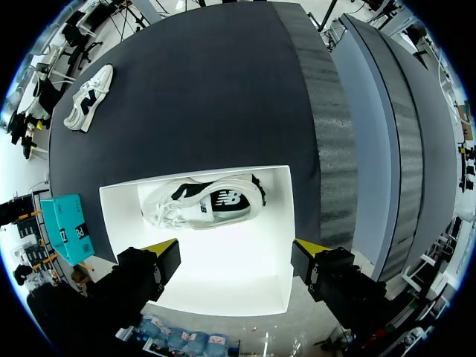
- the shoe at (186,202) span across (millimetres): 88
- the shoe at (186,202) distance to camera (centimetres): 29.2
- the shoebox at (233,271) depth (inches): 14.9
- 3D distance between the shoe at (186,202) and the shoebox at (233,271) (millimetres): 240
